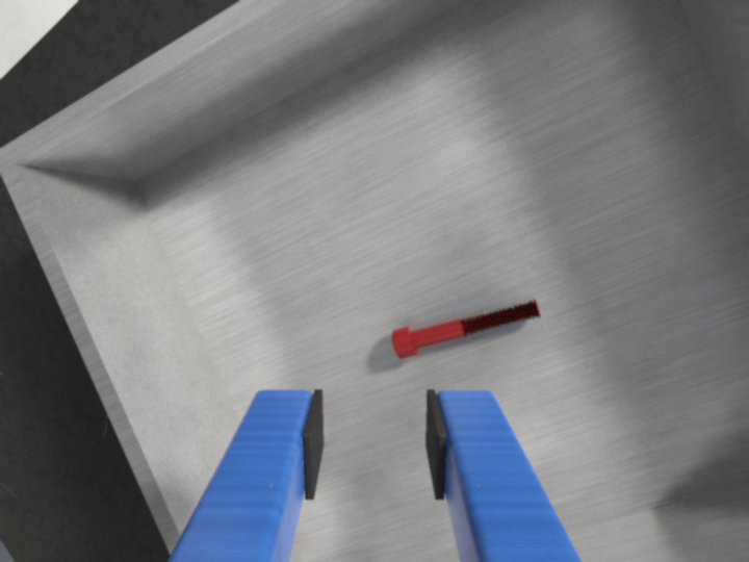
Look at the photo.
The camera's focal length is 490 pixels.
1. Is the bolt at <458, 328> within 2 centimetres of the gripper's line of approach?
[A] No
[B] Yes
A
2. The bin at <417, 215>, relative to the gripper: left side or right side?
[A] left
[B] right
B
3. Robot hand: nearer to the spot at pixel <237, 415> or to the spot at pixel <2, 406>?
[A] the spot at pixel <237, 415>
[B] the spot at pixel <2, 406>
A
